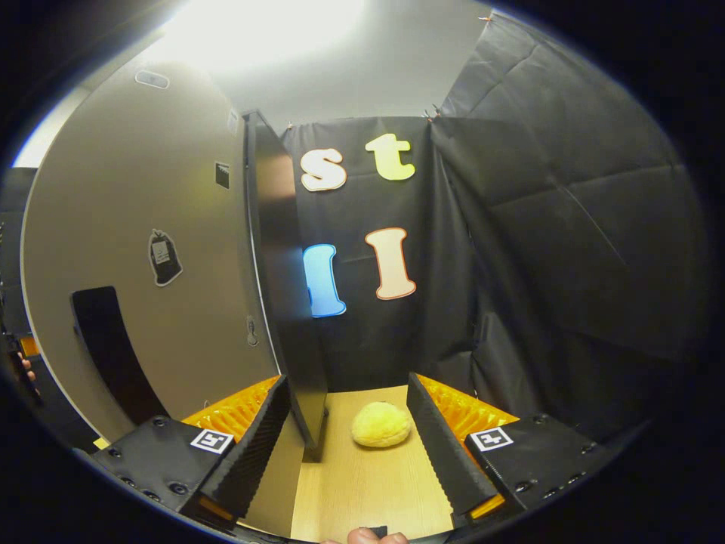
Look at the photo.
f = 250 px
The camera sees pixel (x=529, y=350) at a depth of 0.61 metres.
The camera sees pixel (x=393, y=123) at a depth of 1.00 metres.
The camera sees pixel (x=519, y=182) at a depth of 0.48 metres.
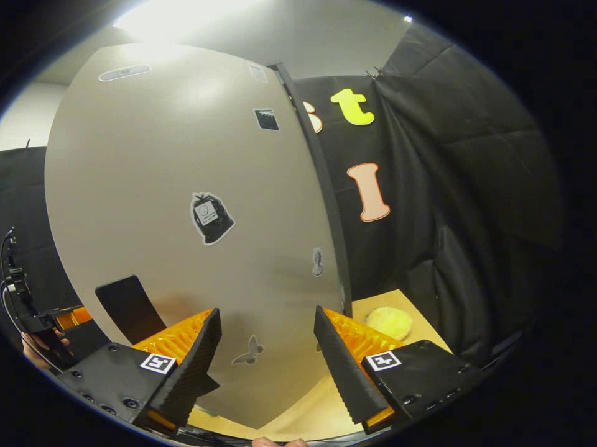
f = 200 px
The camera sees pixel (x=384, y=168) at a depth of 0.93 metres.
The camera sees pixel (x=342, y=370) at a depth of 0.07 metres.
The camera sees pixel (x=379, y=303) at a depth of 0.77 metres.
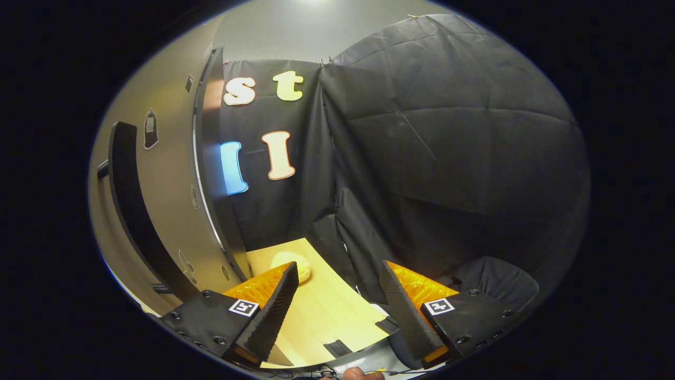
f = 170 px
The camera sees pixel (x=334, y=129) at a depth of 0.99 metres.
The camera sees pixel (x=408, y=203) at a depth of 0.61 metres.
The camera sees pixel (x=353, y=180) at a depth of 0.98 metres.
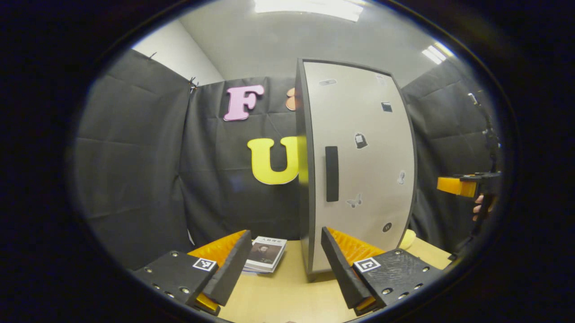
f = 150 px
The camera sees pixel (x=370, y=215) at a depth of 0.32 metres.
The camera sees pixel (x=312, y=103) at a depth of 0.33 metres.
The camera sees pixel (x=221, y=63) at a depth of 1.99 metres.
